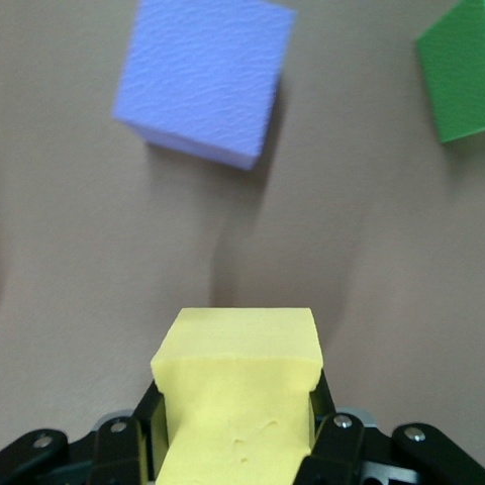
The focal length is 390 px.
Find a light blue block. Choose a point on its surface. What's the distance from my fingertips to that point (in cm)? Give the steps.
Where the fingertips would meet: at (240, 386), depth ≈ 16.4 cm
Light blue block: at (197, 90), depth ≈ 15.2 cm
Forward = object depth - fingertip depth = 15.2 - 16.4 = -1.2 cm
Right of the fingertips ≈ -1.6 cm
Down from the fingertips ≈ -12.0 cm
Straight-line distance = sqrt(forward^2 + right^2 + down^2) = sqrt((-1.2)^2 + (-1.6)^2 + (-12.0)^2) = 12.2 cm
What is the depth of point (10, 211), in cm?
20.8
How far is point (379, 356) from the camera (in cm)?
23.3
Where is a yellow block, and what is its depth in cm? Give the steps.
Location: (235, 369)
Opposite edges: (165, 396), (308, 396)
Size in pixels = 308 - 165 = 143 px
True size ≈ 4.9 cm
Distance = focal length * true size / size in pixels = 390 * 4.9 / 143 = 13.4 cm
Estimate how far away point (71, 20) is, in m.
0.202
